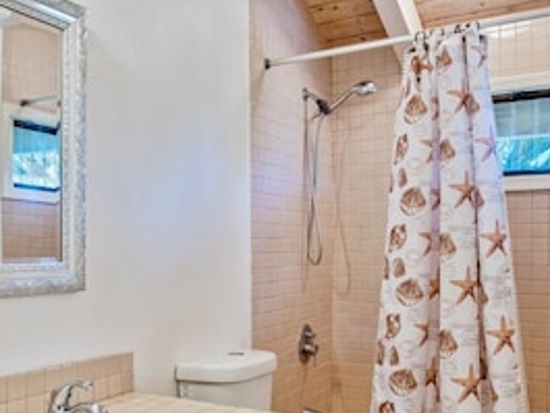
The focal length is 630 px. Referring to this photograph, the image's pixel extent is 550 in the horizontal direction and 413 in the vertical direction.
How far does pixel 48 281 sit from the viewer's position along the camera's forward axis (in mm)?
1513

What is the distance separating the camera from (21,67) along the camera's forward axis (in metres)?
1.51

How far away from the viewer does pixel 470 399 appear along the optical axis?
2.25 m

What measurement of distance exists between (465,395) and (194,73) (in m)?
1.43

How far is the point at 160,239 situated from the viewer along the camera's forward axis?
201cm

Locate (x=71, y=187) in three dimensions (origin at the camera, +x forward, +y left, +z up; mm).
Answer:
(1608, 539, 50)

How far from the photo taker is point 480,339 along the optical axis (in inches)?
90.6

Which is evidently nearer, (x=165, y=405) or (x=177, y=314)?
(x=165, y=405)

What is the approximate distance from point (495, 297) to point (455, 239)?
226 mm

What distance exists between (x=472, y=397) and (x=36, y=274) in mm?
1525

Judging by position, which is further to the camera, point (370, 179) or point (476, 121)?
point (370, 179)

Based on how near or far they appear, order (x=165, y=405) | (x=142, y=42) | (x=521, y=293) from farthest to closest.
(x=521, y=293) > (x=142, y=42) > (x=165, y=405)

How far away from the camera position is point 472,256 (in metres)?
2.31

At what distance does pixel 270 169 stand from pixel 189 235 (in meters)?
0.76

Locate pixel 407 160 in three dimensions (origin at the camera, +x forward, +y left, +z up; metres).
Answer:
(2.46, -0.46, 0.16)

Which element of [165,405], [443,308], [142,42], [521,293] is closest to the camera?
[165,405]

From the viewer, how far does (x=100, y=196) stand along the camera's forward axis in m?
1.73

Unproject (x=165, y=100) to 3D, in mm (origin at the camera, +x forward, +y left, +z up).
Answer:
(2070, 369, 345)

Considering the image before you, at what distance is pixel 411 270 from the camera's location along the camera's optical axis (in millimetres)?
2396

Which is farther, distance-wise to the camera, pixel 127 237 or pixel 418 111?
pixel 418 111

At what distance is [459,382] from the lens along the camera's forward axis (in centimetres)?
226

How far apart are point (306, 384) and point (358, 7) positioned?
73.1 inches

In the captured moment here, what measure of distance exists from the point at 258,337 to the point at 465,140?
1075 millimetres
